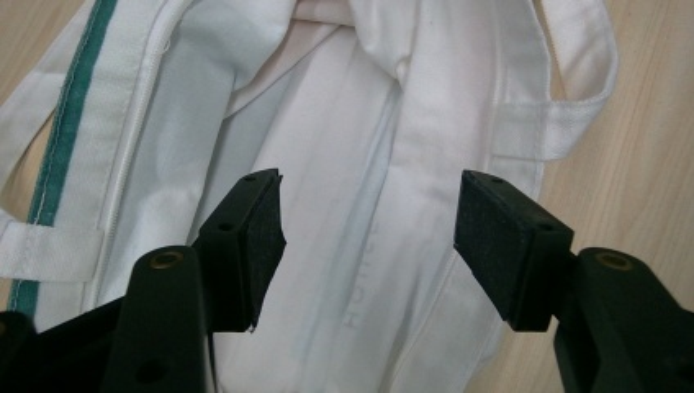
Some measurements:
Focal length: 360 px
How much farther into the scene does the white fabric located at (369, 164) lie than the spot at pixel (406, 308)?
38mm

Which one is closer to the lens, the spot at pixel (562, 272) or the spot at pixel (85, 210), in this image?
the spot at pixel (562, 272)

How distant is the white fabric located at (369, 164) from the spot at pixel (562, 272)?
139mm

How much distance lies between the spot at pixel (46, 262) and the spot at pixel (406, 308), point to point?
162mm

